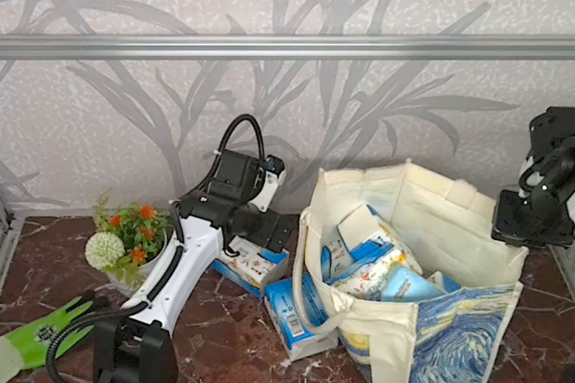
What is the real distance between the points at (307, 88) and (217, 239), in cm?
41.6
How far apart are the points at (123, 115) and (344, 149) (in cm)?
44.2
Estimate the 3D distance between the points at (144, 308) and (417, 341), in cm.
36.9
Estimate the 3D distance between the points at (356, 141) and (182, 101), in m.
0.352
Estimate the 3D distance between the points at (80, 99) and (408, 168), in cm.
60.5
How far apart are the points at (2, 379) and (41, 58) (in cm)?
55.8
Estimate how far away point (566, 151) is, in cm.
61.8
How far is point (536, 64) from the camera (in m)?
1.010
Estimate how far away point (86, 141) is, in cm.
113.3
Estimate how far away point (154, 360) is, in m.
0.677
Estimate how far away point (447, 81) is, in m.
1.044
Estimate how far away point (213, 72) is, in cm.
102.5
